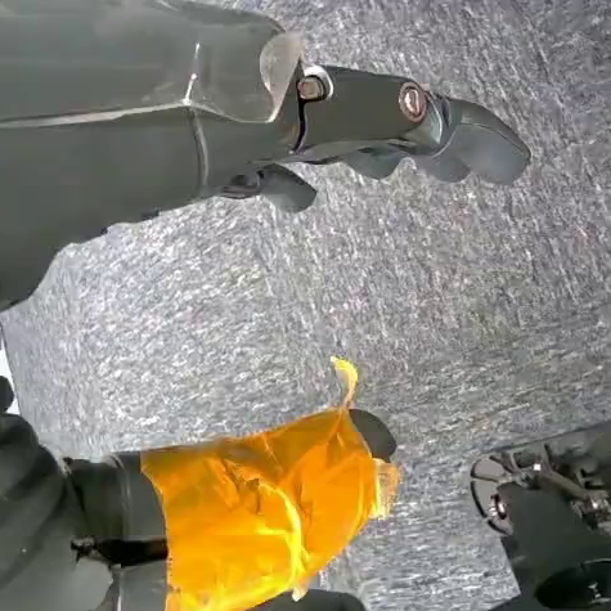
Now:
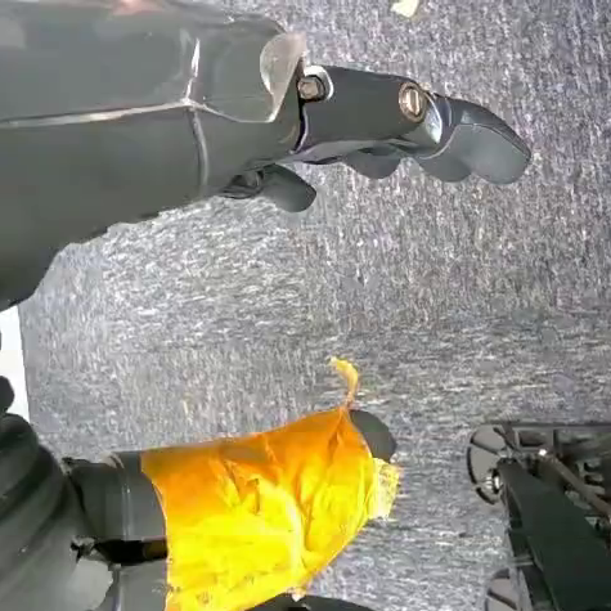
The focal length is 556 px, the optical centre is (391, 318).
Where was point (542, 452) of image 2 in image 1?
[536, 466]
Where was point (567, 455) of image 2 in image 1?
[564, 466]
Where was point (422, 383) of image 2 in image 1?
[416, 430]
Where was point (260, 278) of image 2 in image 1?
[248, 364]
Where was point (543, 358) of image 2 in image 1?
[520, 378]
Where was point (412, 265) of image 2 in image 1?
[383, 320]
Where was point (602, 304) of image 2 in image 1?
[560, 314]
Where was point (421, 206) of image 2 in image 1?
[379, 264]
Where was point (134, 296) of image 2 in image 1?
[135, 408]
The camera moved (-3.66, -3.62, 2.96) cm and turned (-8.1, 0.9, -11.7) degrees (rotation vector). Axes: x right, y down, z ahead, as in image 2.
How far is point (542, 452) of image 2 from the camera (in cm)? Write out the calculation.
Match in image 1: (536, 466)
Lens distortion: small
Without the rotation = (536, 466) rotated by (8.1, -0.9, 11.7) degrees = (499, 409)
Shift in x = 499 - 542 = -43 px
Pixels from centre = 499 - 391 = 108 px
Depth = (focal length · move right - pixels from centre · move ahead) / shift = (556 · (-3.66) - 108 · 2.96) / (-43) = (-2034.96 - 319.68) / (-43) = -2354.64 / (-43) = 54.8 cm
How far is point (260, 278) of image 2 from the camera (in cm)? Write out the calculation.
Match in image 1: (248, 364)
Lens distortion: small
Without the rotation = (248, 364) rotated by (8.1, -0.9, 11.7) degrees = (240, 255)
Shift in y = 255 - 278 = -23 px
Pixels from centre = 255 - 318 = -63 px
Depth = (focal length · move down - pixels from centre · move ahead) / shift = (556 · (-3.62) - (-63) · 2.96) / (-23) = (-2012.72 - (-186.48)) / (-23) = -1826.24 / (-23) = 79.4 cm
